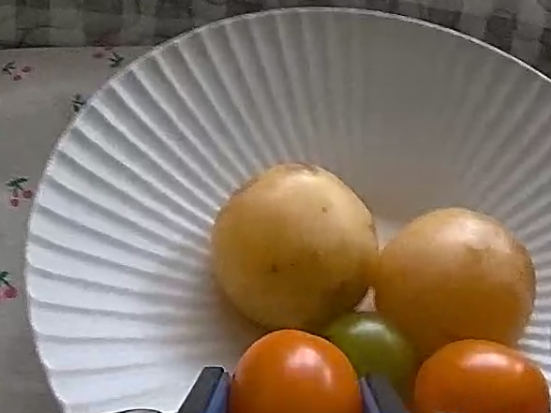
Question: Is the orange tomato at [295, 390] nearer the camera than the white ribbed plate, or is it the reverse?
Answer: the orange tomato

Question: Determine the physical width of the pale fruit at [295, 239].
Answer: 0.049 m

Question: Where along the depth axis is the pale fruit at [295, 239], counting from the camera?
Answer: 0.194 m

